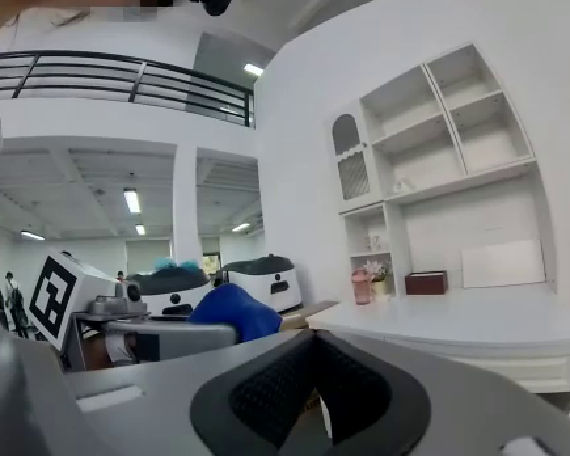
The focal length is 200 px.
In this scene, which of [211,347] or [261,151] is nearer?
[211,347]

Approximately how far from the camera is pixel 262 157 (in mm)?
2410

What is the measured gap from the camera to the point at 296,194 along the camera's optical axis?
1867mm

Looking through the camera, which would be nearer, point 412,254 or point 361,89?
point 412,254

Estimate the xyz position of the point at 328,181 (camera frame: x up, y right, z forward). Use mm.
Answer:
(376, 341, 1533)

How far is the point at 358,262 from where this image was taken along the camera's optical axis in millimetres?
1083

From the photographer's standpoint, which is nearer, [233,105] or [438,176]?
[438,176]

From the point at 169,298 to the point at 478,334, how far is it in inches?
51.25

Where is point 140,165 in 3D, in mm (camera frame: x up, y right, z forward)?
(887, -2126, 2577)

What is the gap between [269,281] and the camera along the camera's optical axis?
4.758 feet

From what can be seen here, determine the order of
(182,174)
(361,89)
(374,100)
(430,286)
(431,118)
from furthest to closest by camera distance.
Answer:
(182,174) → (361,89) → (374,100) → (430,286) → (431,118)

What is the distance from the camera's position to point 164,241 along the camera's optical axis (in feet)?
17.196

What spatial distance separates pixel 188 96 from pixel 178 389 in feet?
10.863

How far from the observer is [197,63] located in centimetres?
316.2

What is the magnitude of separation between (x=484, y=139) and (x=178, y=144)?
2.614 metres

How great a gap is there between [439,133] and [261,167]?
199.5cm

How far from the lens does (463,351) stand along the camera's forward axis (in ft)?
1.139

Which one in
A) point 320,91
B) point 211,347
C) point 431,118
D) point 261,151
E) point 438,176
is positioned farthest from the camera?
point 261,151

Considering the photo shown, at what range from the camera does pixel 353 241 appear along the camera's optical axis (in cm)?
113.1

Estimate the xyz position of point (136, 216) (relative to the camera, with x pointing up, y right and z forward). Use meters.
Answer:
(0.268, -3.683, 4.458)

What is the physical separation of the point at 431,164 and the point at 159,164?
10.611 ft

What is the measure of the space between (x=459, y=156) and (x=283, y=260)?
1382 mm

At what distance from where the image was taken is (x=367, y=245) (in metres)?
1.194
